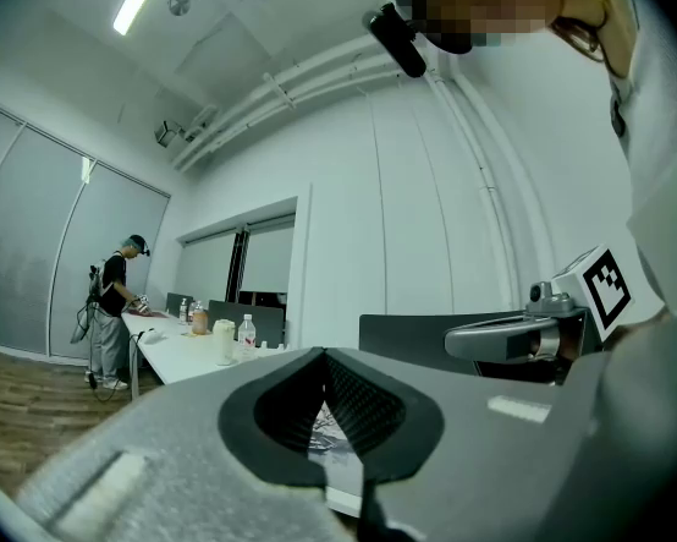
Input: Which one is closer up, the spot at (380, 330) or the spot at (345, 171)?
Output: The spot at (380, 330)
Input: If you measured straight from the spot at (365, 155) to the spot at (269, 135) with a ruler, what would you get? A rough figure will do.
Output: 128 centimeters
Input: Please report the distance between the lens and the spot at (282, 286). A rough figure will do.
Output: 134 centimeters
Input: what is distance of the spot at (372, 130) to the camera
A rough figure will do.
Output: 109 centimeters
